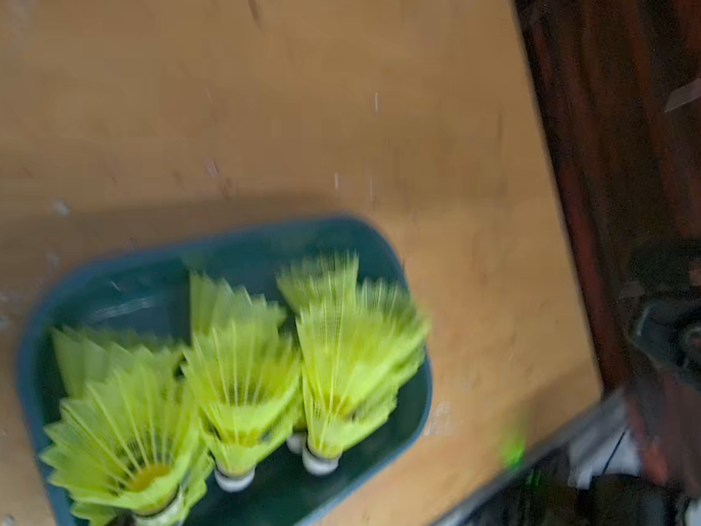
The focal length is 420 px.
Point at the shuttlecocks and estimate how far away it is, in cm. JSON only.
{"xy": [240, 372], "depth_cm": 25.3}
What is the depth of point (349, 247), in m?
0.315
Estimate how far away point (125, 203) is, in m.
0.281
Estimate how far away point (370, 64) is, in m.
0.450
